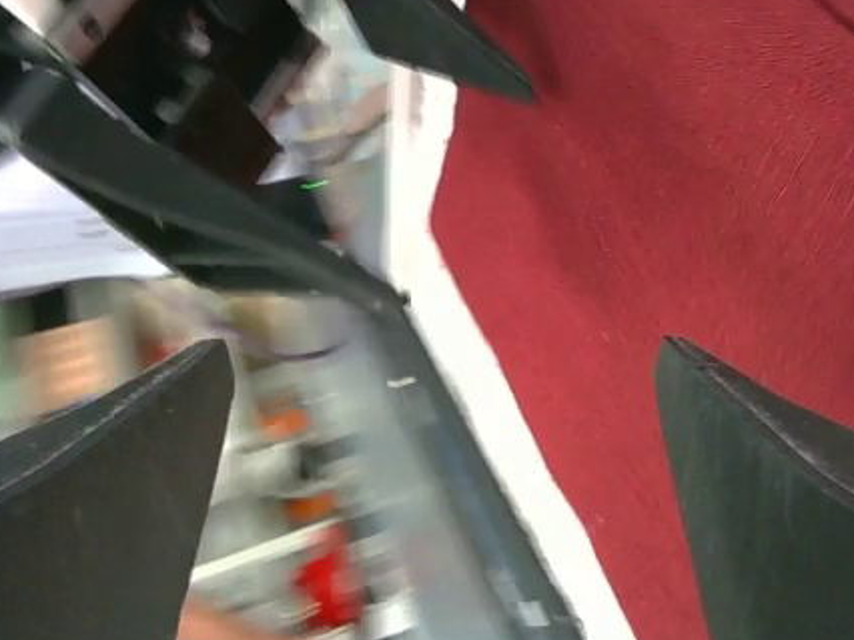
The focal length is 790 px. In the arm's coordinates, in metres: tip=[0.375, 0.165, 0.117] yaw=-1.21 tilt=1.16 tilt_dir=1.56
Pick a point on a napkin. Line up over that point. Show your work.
Napkin: at (768, 189)
Spot straight below the gripper: (829, 242)
Offset right in the image: about -0.021 m
Offset up in the image: about 0.005 m
Image right, in the arm's axes = (cos(yaw), sin(yaw)) = (cos(-1.21), sin(-1.21)) = (0.353, -0.936)
Image up, in the arm's axes = (-sin(yaw), cos(yaw)) = (0.936, 0.353)
Move = offset right * image right + offset up * image up = -0.021 * (0.353, -0.936) + 0.005 * (0.936, 0.353) = (-0.003, 0.021) m
Target = tip + move = (0.375, 0.165) + (-0.003, 0.021) = (0.372, 0.186) m
Length of the move = sqrt((-0.003)^2 + 0.021^2) = 0.021 m
Lined up to begin with (within 0.02 m)? 0.021 >= 0.02, so no
